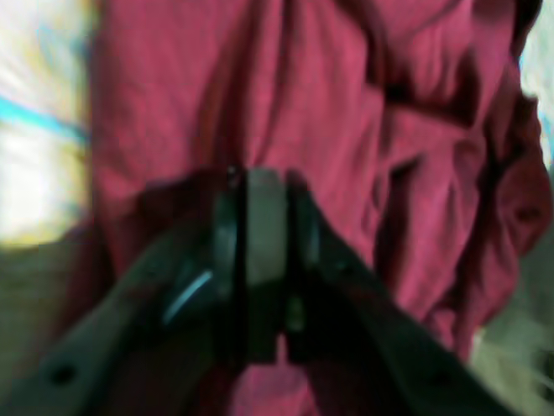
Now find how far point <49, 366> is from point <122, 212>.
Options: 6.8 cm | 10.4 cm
6.8 cm
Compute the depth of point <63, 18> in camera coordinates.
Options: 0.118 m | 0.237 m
0.118 m
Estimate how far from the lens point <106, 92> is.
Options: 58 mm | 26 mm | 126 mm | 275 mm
126 mm
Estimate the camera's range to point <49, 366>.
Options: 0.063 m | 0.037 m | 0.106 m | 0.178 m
0.063 m
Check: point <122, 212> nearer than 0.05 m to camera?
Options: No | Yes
No
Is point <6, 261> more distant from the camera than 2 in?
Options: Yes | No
Yes
